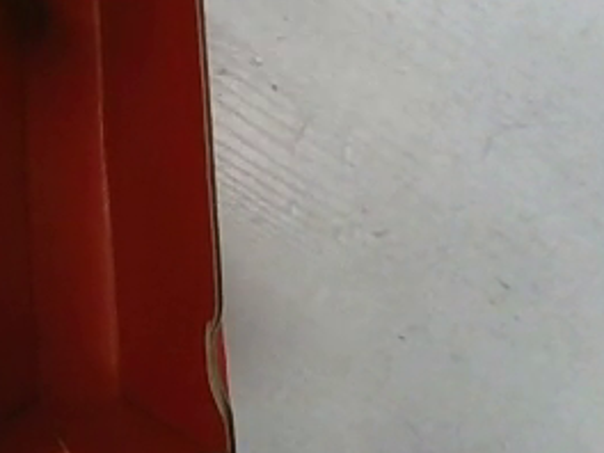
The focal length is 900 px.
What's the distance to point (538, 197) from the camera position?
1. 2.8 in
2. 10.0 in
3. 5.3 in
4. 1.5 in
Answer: 2
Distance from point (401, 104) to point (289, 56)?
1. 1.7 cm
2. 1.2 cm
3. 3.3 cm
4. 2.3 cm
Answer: 3
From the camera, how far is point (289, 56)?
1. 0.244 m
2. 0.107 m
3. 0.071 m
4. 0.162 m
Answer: 1
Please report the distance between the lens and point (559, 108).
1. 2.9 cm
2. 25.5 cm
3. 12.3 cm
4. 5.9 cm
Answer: 2
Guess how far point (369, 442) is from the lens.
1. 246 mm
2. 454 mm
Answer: 1
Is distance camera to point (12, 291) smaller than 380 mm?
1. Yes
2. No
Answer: 1
